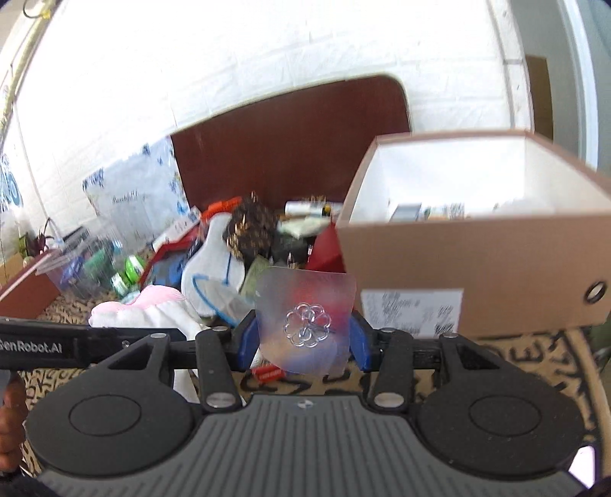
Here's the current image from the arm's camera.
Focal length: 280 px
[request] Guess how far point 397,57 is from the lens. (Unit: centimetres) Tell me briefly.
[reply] Point 397,57 is at a depth of 39.1 centimetres.
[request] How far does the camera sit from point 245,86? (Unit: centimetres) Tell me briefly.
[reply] Measured from the camera, point 245,86 is 48.3 centimetres away.
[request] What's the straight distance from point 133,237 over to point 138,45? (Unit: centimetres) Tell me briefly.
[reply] As the crow flies, point 133,237 to point 138,45 is 48.7 centimetres.
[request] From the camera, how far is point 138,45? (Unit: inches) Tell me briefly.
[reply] Point 138,45 lies at roughly 18.1 inches from the camera.
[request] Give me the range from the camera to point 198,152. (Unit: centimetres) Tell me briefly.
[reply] Looking through the camera, point 198,152 is about 54.8 centimetres away.
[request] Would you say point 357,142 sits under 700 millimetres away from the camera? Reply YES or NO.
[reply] YES.
